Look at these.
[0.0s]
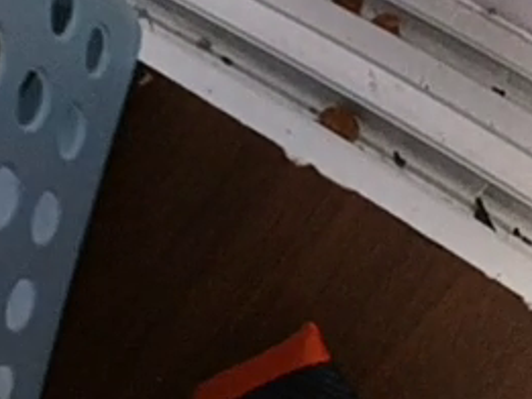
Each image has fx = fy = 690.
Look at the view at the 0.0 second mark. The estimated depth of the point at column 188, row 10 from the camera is 16 centimetres.
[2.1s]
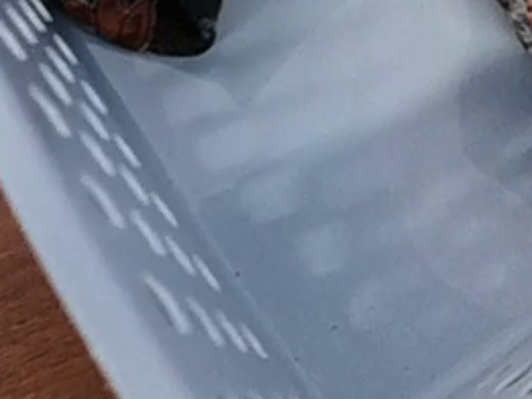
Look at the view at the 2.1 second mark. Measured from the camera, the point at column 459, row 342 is 13 centimetres away.
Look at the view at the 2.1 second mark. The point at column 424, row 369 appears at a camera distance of 13 centimetres.
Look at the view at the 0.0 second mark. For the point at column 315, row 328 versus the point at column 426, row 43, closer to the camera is the point at column 315, row 328.
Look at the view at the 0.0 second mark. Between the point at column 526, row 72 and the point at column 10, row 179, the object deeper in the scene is the point at column 526, row 72.
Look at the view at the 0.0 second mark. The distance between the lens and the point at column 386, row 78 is 15 centimetres.
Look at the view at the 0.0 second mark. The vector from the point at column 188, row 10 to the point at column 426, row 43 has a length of 7 centimetres.
